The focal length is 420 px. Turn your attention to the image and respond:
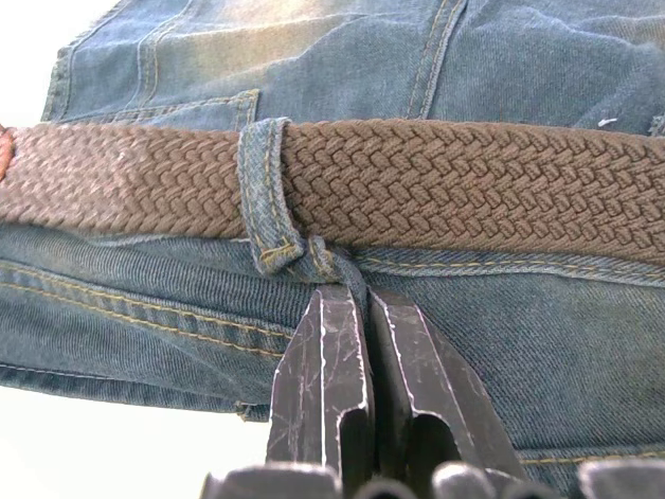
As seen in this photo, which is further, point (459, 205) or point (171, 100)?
point (171, 100)

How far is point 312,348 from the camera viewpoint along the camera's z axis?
0.224ft

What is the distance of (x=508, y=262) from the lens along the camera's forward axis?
0.102 m

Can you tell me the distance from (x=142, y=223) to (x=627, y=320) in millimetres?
124

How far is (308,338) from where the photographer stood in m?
0.071

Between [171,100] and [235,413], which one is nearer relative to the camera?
[235,413]

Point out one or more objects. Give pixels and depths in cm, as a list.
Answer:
- belt (468, 184): 10.1 cm

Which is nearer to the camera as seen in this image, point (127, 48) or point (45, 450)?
point (45, 450)

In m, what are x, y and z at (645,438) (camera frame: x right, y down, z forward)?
(0.071, 0.043, 0.094)

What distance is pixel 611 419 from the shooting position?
9.5 centimetres

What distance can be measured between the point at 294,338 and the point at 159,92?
15.9cm

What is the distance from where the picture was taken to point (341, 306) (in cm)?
7.8

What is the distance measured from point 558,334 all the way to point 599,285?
0.016 meters

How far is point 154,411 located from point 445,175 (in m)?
0.108

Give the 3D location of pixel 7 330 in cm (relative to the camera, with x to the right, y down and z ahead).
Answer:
(-11.0, 2.7, 13.8)

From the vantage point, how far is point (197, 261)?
112 mm

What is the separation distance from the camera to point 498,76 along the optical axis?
12.5 centimetres

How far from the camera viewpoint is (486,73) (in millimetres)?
127
